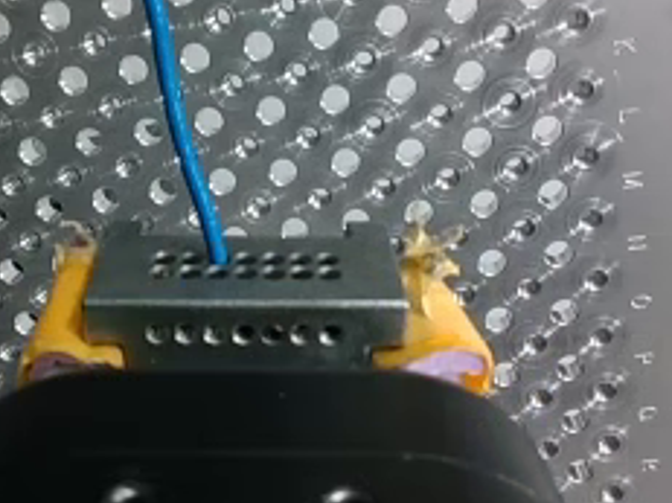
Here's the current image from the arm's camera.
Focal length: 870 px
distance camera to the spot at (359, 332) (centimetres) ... 11.8
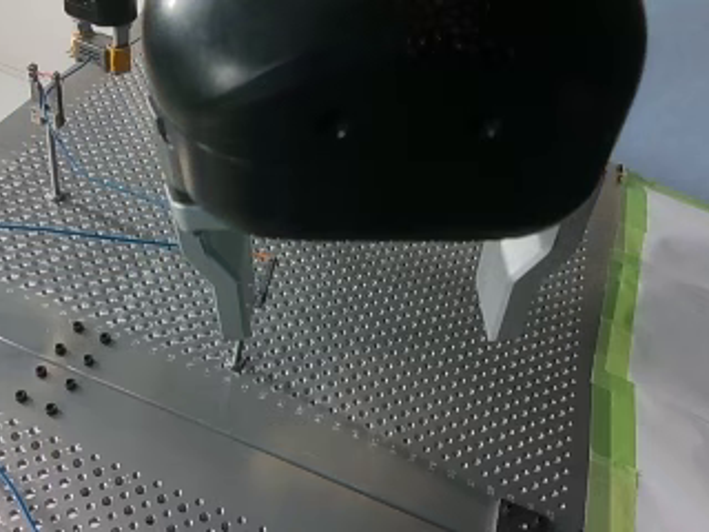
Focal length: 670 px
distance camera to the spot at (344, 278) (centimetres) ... 80.4
